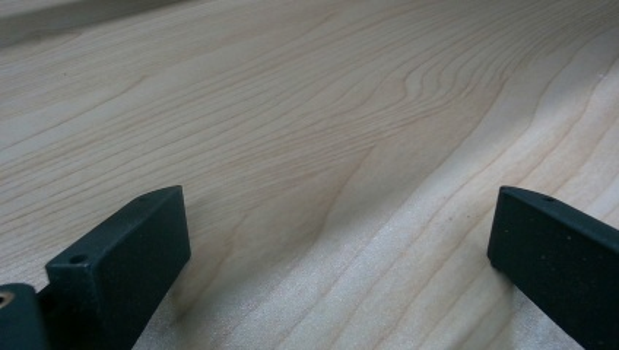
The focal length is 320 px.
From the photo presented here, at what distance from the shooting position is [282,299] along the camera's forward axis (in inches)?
4.03

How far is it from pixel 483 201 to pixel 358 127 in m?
0.063

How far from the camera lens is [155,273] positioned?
2.89 inches

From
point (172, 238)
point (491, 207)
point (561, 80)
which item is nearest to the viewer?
point (172, 238)

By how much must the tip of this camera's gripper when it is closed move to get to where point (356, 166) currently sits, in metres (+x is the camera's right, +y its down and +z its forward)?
(0.010, -0.010, 0.024)

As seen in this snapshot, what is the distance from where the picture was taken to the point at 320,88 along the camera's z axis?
172 mm

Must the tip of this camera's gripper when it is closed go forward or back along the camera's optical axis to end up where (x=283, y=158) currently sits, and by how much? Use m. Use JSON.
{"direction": "forward", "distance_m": 0.028}

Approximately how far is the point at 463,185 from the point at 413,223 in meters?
0.030

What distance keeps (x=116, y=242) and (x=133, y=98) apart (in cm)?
13.2

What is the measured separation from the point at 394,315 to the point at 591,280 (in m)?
0.051

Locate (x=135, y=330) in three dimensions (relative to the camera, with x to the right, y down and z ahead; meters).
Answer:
(-0.037, 0.033, 0.067)

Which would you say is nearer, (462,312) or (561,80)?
(462,312)

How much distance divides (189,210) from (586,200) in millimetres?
158

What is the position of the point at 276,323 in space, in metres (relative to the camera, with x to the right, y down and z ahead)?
(-0.010, 0.046, 0.098)

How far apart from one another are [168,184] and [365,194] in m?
0.082

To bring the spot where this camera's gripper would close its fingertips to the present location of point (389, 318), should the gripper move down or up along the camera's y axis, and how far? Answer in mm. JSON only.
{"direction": "down", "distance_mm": 38}

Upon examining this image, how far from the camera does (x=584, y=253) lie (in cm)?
6.6

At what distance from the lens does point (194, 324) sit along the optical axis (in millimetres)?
98

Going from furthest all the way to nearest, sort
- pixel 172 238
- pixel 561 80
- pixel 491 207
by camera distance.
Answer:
pixel 561 80
pixel 491 207
pixel 172 238

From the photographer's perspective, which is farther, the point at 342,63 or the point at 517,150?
the point at 342,63

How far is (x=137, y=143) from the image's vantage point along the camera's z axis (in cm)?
14.7

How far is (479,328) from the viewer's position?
0.096 meters

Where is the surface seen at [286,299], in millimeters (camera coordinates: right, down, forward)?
(-7, 41, 102)

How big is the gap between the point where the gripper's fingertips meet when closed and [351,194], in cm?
1.7

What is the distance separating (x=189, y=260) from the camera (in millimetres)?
109

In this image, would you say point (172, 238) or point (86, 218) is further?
point (86, 218)

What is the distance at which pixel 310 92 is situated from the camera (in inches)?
6.69
